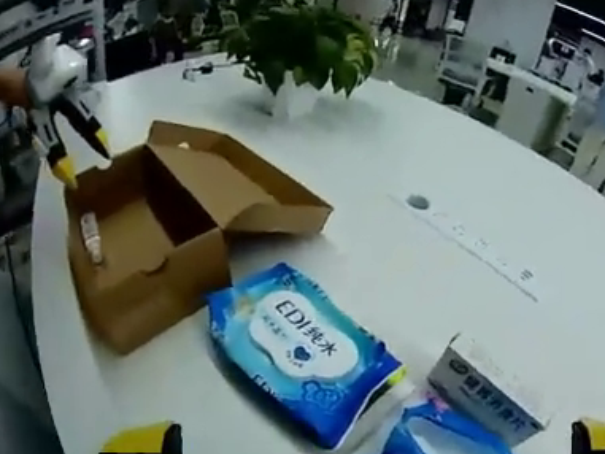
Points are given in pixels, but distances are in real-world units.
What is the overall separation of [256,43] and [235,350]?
648 mm

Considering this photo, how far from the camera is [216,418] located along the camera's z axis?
26.2 centimetres

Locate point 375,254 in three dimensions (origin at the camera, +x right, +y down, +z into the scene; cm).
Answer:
(9.5, 3.6, 42.9)

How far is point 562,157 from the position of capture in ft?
7.480

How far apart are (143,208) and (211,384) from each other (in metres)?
0.334

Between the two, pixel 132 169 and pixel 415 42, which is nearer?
pixel 132 169

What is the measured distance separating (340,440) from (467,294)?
0.255 m

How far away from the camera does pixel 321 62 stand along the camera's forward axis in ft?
2.237

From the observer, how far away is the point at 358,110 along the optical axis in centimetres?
88.0

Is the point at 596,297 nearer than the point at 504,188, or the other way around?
the point at 596,297

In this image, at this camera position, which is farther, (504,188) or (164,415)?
(504,188)

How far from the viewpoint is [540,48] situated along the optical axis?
3.700m

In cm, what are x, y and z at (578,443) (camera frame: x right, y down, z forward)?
(8.2, 6.5, 5.9)

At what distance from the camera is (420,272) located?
0.405 m

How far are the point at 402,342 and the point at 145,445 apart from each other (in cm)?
29.5

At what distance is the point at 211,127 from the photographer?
77.3 centimetres

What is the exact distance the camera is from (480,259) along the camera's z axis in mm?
426

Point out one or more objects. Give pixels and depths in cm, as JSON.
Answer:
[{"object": "small white-and-grey carton", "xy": [497, 386], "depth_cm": 21.4}, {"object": "green potted plant", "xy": [294, 50], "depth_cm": 66.8}, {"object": "shoe box", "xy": [161, 240], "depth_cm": 44.8}, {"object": "tube", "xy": [94, 237], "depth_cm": 41.5}]
